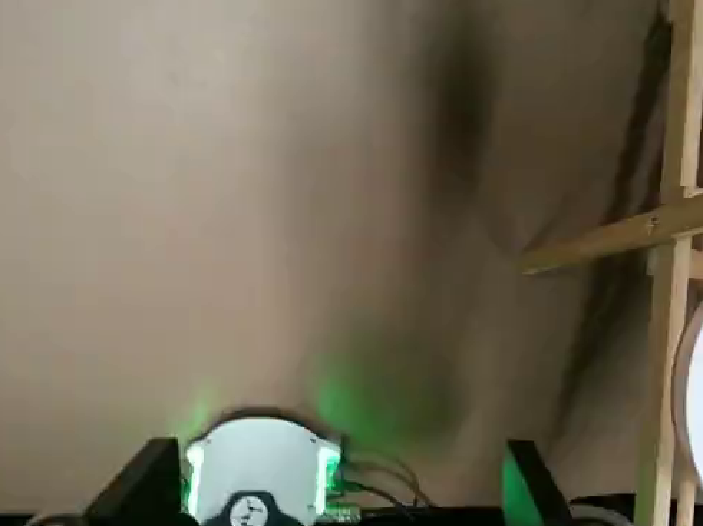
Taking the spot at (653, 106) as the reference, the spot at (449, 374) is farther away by 0.205 metres.
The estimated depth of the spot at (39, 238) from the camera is 0.483 metres.
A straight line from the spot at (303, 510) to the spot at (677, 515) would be 0.405 metres long.
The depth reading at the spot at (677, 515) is 0.323 metres.
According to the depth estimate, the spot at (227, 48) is 0.381 metres from the camera.
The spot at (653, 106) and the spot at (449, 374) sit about 0.339 metres from each other.
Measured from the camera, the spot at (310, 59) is 0.386 metres away.
